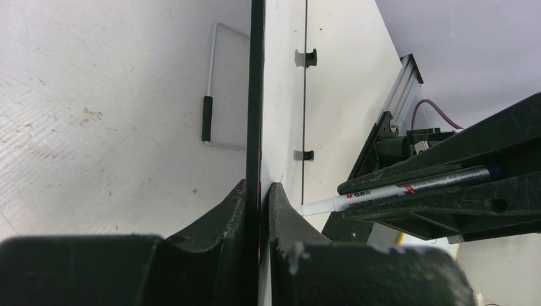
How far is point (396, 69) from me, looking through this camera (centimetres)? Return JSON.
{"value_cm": 65.5}
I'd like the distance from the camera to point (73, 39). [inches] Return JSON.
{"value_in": 9.5}
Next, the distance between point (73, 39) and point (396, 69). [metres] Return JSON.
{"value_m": 0.641}
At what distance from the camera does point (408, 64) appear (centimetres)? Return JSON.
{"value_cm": 70.2}
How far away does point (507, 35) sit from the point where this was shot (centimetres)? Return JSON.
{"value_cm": 57.3}
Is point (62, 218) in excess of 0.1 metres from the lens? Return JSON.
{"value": true}
